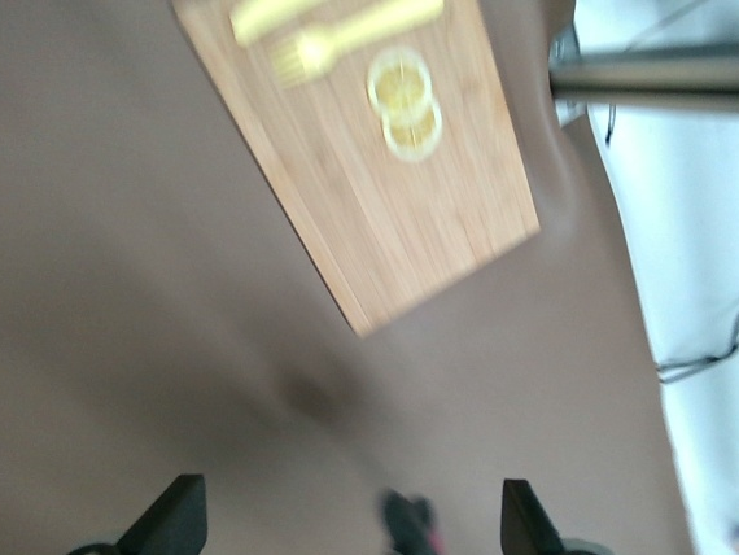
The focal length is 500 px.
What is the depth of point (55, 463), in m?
0.48
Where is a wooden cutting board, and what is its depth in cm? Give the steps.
Position in the image: (392, 230)
Edge pixels: (263, 172), (490, 46)
Size in the image = √((490 − 263)² + (172 − 46)²) = 260 px
Physical size ≈ 24.1 cm
Distance from the camera = focal length × physical size ÷ size in the image = 500 × 24.1 ÷ 260 = 46.3 cm
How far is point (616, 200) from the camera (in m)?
0.60
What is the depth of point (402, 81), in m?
0.44
